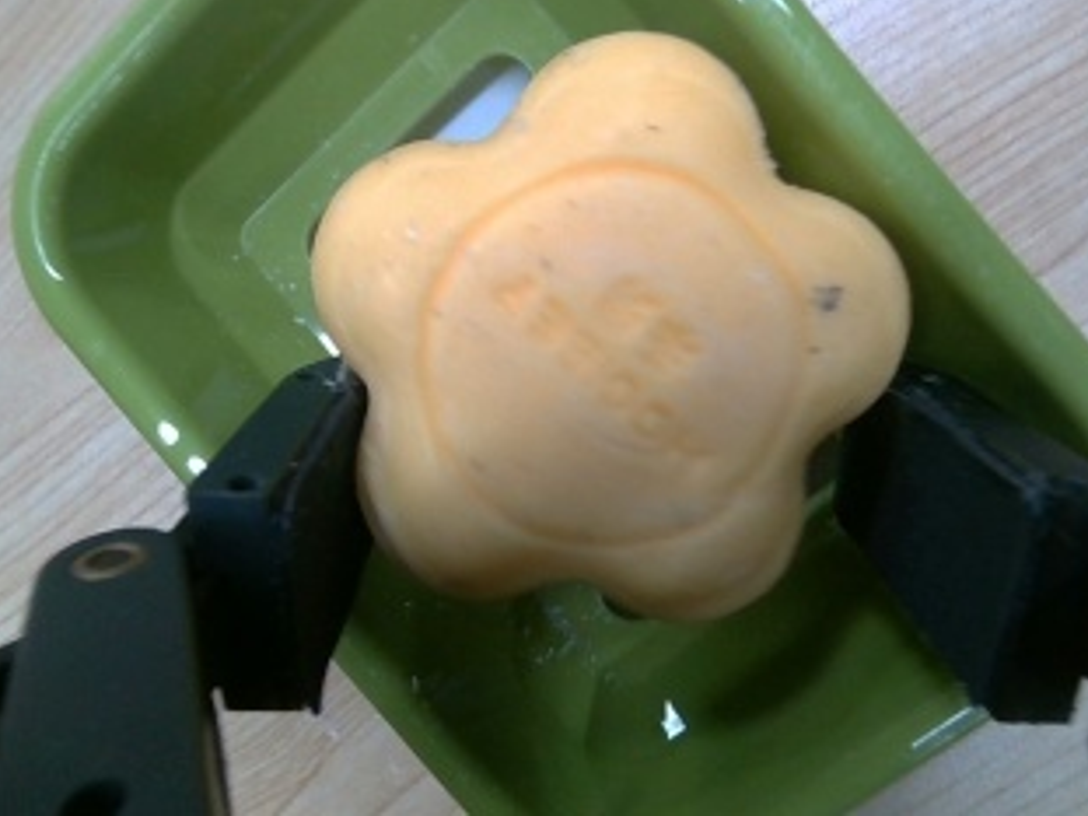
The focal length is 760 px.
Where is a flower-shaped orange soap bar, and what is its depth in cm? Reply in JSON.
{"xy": [613, 313], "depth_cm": 6.2}
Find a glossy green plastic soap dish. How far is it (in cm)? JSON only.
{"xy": [568, 709], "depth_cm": 12.2}
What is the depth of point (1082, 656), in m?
0.066
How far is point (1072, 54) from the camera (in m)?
0.107
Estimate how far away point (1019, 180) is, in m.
0.110
